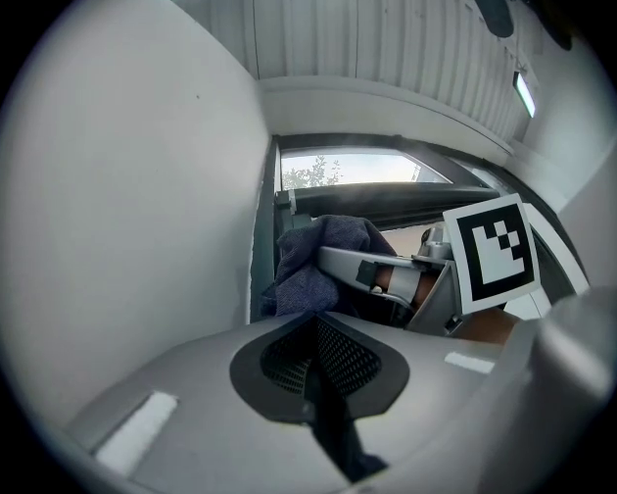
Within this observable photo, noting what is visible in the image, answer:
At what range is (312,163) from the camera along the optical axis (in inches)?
34.89

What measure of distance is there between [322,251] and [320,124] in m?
1.047

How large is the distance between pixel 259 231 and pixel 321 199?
0.132m

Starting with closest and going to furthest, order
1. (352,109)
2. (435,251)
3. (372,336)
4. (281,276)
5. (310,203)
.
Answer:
(372,336), (435,251), (281,276), (310,203), (352,109)

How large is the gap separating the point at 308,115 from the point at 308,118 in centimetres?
2.0

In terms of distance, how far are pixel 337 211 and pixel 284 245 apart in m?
0.176

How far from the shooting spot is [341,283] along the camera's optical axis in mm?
139

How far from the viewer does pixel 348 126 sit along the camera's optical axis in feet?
2.748

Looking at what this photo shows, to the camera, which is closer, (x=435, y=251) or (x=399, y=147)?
(x=435, y=251)

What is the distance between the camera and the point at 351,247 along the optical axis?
154 millimetres

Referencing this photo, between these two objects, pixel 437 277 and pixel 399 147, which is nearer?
pixel 437 277

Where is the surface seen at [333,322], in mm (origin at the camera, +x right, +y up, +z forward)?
(16, -49, 88)

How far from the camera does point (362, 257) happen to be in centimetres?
11.9

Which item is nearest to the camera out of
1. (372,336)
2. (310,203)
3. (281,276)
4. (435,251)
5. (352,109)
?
(372,336)

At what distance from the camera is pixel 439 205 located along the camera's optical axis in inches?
12.15

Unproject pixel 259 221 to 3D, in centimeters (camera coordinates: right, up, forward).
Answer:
(-8.7, 4.6, 25.1)

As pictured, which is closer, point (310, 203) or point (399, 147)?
point (310, 203)

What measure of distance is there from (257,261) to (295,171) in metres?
0.834

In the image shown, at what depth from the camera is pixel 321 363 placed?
9.5cm

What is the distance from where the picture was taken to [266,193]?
0.310 meters

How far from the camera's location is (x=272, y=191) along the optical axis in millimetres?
312

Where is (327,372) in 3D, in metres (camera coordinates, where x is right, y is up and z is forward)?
(0.013, -0.091, 0.088)

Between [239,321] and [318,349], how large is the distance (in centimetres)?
9.5
